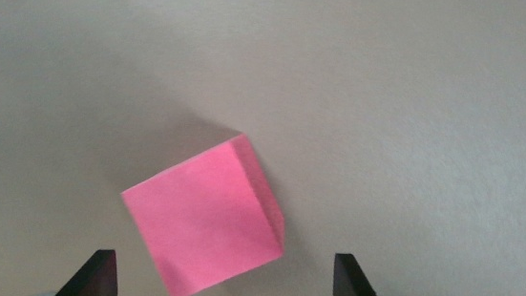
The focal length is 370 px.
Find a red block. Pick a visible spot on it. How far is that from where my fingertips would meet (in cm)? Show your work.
Where the fingertips would meet: at (226, 272), depth ≈ 16.4 cm
Red block: at (203, 228), depth ≈ 17.3 cm
Forward = object depth − fingertip depth = 17.3 − 16.4 = 0.9 cm
Right of the fingertips ≈ -1.1 cm
Down from the fingertips ≈ -1.7 cm
Total distance = √(forward² + right² + down²) = √(0.9² + (-1.1)² + (-1.7)²) = 2.2 cm
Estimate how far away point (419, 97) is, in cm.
21.9
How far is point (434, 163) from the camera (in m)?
0.220
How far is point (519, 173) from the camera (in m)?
0.217
